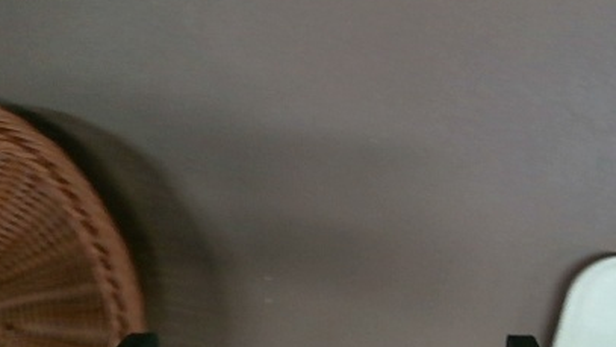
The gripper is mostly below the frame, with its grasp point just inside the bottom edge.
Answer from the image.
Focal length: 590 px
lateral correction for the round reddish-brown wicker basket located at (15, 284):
left
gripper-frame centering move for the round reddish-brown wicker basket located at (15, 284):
8.5 inches to the left, then 2.5 inches down
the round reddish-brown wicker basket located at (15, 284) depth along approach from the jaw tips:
7.8 inches
